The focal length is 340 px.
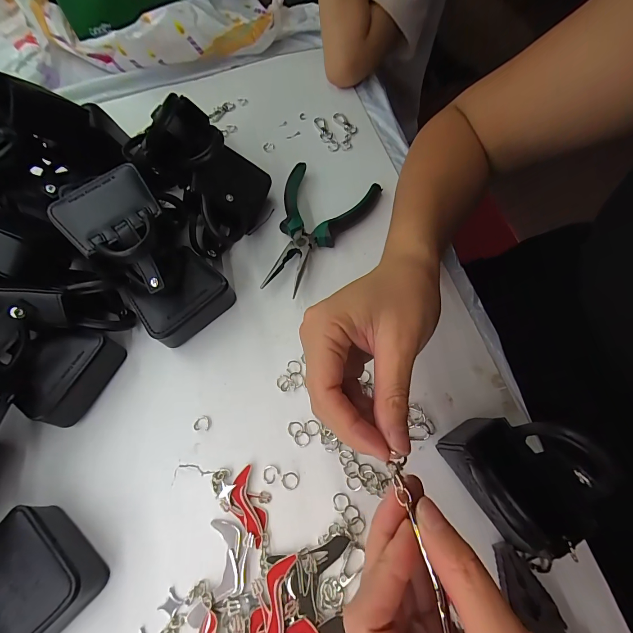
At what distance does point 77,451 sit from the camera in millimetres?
272

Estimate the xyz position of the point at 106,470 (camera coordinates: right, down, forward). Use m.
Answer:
(-0.166, 0.121, 0.265)

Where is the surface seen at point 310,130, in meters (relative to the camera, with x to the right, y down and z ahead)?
(-0.007, -0.225, 0.407)

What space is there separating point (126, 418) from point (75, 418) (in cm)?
4.0

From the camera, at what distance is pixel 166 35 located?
0.42 meters

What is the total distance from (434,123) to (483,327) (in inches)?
7.67

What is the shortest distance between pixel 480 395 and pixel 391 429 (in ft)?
0.45

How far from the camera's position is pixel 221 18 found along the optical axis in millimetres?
457

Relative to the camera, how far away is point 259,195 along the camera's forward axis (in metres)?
0.34

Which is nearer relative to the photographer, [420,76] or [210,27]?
[210,27]

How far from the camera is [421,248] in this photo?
0.692ft

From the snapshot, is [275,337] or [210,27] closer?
[275,337]

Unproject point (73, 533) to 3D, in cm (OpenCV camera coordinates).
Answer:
(-17.6, 15.7, 24.3)

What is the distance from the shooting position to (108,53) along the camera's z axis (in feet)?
1.51

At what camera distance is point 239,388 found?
284 mm

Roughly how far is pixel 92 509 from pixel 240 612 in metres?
0.13

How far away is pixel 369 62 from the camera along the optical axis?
43.1 cm

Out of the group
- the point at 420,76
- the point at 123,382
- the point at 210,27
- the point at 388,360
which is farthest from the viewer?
the point at 420,76

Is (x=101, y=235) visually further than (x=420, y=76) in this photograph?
No

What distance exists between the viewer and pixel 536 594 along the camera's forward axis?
8.02 inches

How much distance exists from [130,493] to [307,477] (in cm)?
13.6

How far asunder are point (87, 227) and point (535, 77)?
0.35 m

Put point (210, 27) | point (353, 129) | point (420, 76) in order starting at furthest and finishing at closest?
point (420, 76) → point (210, 27) → point (353, 129)
